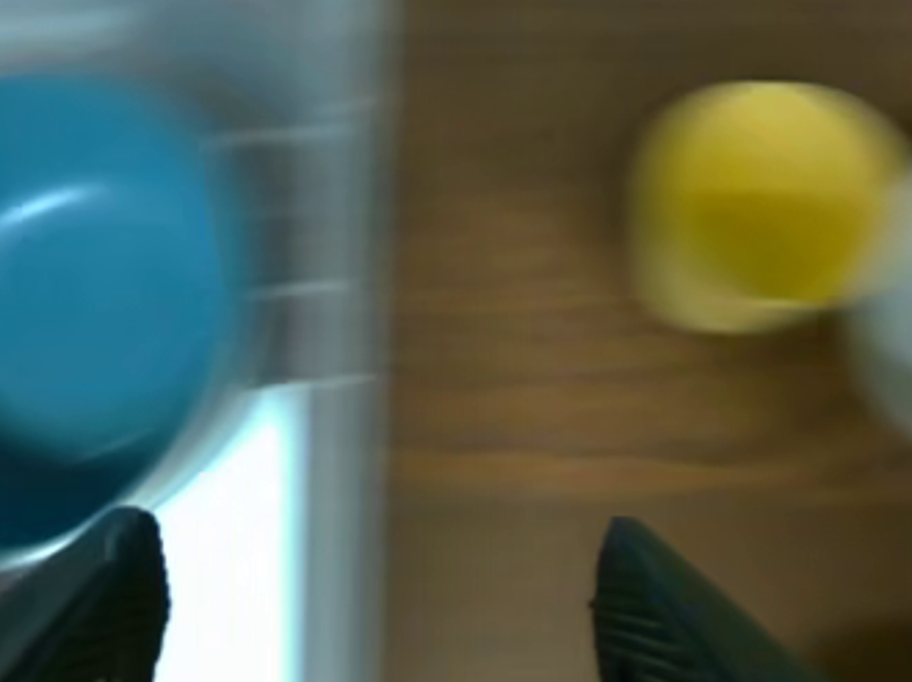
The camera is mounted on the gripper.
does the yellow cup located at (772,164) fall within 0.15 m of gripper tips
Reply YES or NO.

NO

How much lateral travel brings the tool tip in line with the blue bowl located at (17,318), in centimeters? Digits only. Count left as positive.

14.3

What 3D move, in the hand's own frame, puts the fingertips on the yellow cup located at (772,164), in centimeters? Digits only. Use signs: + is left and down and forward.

[-14.3, 3.1, 23.5]

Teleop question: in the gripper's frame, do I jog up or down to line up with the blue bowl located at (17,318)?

down

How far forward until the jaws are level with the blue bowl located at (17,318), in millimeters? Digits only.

247

